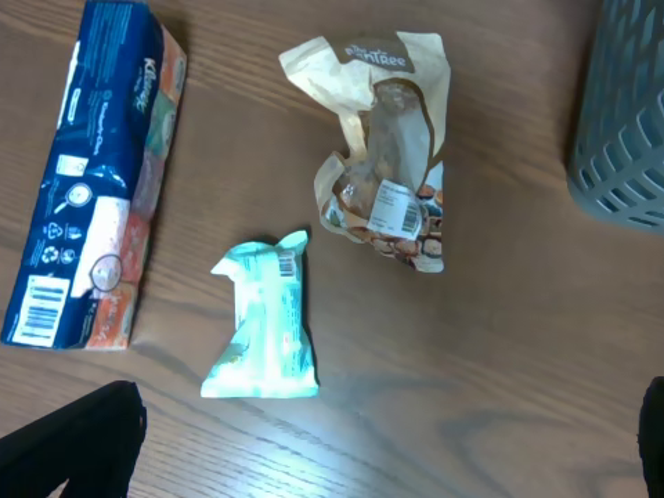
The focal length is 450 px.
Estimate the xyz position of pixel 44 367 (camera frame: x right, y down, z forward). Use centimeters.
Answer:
(-23.4, 9.7, 37.7)

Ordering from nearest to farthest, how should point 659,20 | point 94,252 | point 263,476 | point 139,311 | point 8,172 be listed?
point 659,20 < point 94,252 < point 263,476 < point 139,311 < point 8,172

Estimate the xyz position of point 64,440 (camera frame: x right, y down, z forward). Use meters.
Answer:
(-0.042, 0.030, 0.073)

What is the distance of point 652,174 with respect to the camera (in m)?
0.26

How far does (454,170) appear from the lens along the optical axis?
0.39 metres

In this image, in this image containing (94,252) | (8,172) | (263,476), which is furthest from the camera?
(8,172)

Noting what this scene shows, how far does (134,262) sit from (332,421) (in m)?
0.20

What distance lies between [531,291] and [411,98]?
19.1 cm

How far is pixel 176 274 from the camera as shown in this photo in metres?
0.39

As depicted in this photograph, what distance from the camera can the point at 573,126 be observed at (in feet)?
1.29

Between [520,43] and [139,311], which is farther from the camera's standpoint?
[520,43]

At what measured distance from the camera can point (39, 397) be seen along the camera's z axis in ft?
1.22

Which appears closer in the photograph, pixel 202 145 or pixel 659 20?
pixel 659 20

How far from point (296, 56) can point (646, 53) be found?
259 mm

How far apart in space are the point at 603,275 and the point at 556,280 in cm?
4.1

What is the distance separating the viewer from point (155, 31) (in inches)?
14.29

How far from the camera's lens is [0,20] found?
1.439 ft

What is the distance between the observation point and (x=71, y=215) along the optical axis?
1.064 feet

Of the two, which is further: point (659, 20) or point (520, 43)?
point (520, 43)

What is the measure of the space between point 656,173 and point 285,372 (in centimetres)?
27.9

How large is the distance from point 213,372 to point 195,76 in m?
0.27

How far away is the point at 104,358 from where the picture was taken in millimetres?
376

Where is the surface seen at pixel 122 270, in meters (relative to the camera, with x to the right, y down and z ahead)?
(-0.156, 0.016, 0.344)
